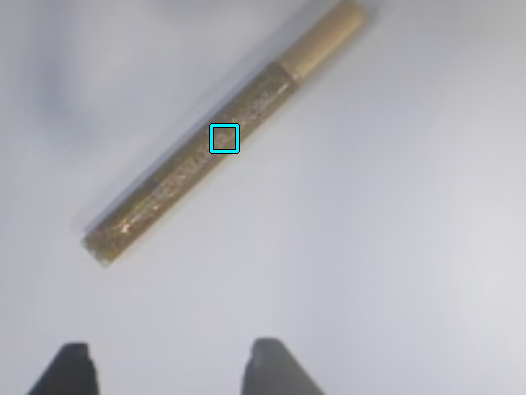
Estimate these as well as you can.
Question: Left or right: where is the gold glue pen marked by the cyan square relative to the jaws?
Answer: right

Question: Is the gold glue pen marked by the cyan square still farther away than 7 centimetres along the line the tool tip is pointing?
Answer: Yep

